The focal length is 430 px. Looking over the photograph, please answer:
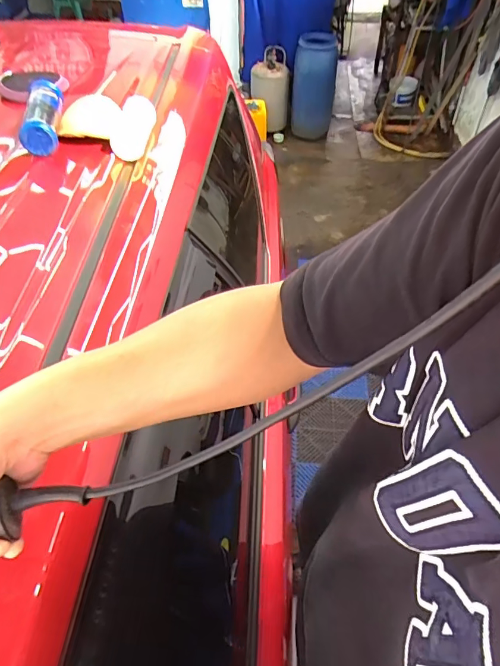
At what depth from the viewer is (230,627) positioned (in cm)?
86.0

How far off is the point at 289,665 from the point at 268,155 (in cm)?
193.0

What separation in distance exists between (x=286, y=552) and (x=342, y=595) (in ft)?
3.448

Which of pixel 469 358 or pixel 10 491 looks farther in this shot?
pixel 10 491

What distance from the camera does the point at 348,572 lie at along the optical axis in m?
0.347

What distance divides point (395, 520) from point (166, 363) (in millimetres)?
187

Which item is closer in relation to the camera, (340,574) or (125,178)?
(340,574)

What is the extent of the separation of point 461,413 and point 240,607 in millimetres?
854

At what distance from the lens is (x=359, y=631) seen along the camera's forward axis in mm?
327

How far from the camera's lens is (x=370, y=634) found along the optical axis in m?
0.315

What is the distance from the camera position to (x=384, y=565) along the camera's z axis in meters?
0.307

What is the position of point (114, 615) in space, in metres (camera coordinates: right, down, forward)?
(-0.237, 0.494, 0.761)

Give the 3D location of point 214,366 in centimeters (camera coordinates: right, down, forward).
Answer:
(-2.7, 2.5, 33.2)

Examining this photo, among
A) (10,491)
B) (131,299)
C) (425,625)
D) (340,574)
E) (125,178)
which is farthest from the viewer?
(131,299)

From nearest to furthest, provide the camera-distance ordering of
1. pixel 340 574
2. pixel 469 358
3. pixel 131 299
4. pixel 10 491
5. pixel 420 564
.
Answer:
pixel 469 358 < pixel 420 564 < pixel 10 491 < pixel 340 574 < pixel 131 299

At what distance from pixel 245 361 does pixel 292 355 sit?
3.8cm

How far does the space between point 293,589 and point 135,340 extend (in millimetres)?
1236

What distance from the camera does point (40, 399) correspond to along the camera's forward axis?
0.294 meters

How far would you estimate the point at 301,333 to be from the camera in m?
0.329

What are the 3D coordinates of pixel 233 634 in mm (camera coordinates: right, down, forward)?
(-33, 596, 859)

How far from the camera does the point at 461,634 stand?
0.674 ft

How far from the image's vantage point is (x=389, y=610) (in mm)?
296

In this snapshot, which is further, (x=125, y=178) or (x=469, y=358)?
(x=125, y=178)
